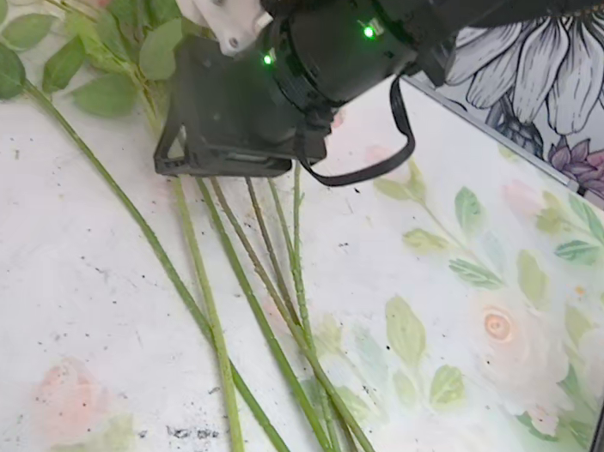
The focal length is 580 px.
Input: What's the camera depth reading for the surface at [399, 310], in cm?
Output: roughly 44.7 cm
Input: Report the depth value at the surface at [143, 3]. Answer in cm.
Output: roughly 48.7 cm
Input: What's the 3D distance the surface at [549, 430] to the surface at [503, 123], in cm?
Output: roughly 35.7 cm
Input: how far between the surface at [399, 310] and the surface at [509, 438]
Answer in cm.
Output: roughly 10.6 cm
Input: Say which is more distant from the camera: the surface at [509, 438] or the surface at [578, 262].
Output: the surface at [578, 262]
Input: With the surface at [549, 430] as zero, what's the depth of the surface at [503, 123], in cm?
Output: roughly 25.7 cm
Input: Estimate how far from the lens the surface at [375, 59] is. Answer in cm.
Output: roughly 27.8 cm
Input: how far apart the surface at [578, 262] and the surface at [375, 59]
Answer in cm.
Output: roughly 34.4 cm
